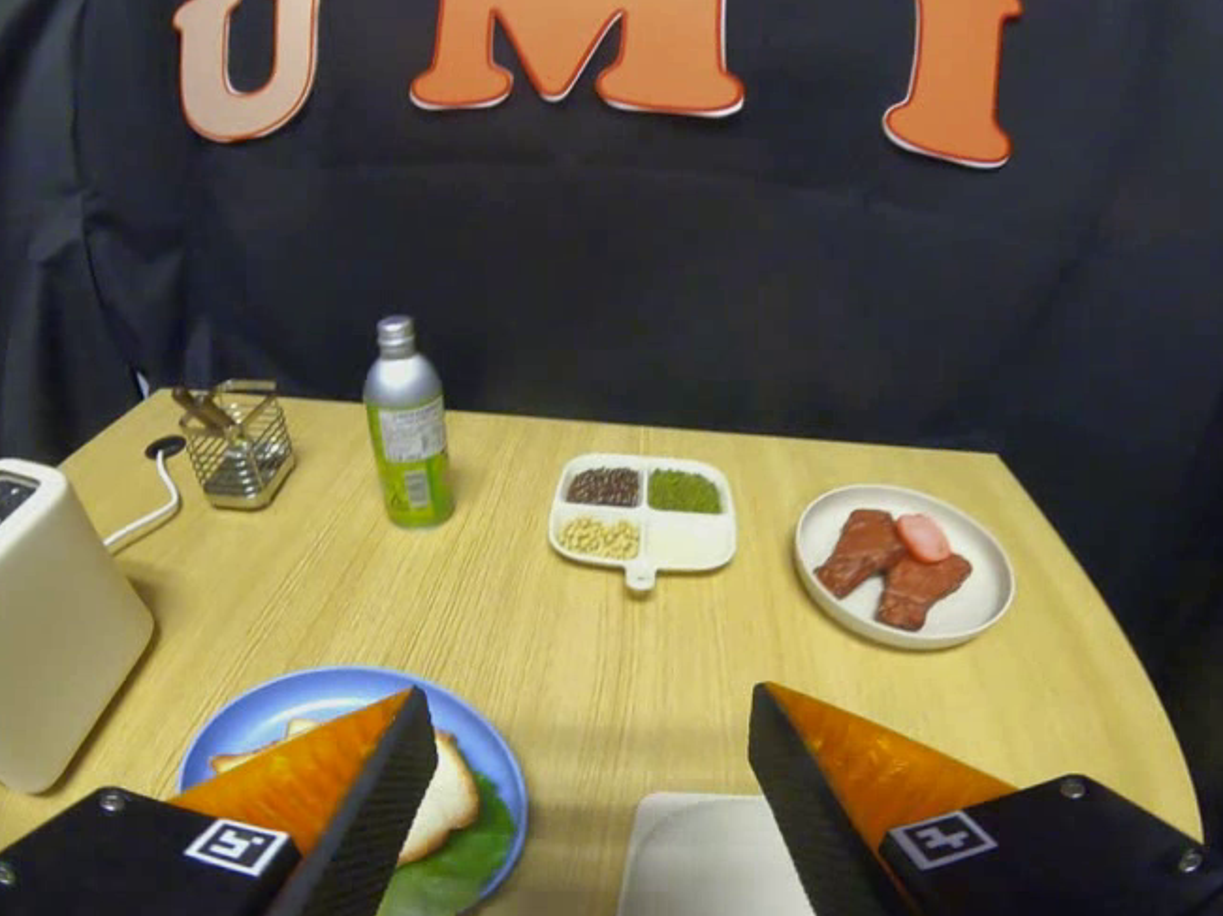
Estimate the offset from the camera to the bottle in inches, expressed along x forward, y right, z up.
(17.8, -5.6, 2.1)

